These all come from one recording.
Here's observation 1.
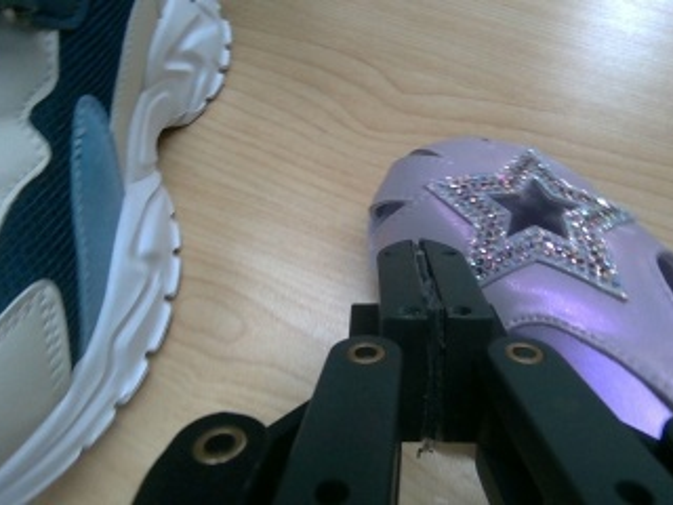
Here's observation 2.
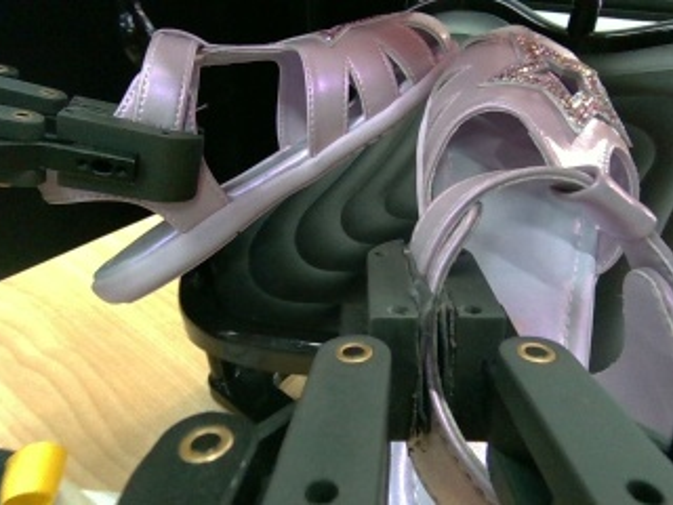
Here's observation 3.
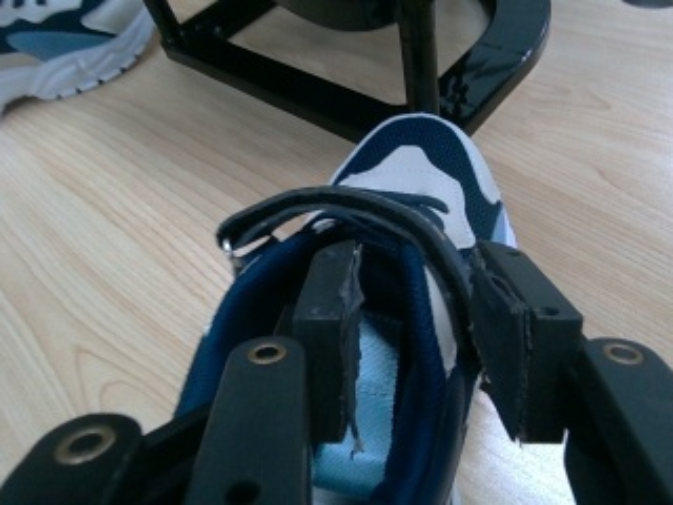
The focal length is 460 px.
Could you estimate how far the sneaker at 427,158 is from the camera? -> About 18.4 centimetres.
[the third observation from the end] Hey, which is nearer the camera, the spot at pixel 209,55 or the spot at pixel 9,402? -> The spot at pixel 9,402.
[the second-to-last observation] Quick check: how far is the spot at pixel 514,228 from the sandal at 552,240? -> About 1.2 centimetres.
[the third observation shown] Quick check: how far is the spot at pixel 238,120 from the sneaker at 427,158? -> About 17.3 centimetres.
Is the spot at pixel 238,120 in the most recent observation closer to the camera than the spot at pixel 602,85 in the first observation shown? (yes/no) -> No.
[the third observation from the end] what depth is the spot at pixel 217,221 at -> About 17.0 centimetres.
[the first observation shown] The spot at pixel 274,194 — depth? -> About 17.3 centimetres.
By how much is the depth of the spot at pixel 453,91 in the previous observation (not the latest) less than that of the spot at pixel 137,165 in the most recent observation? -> 16.7 centimetres.
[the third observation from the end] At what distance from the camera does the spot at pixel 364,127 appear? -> About 18.6 centimetres.
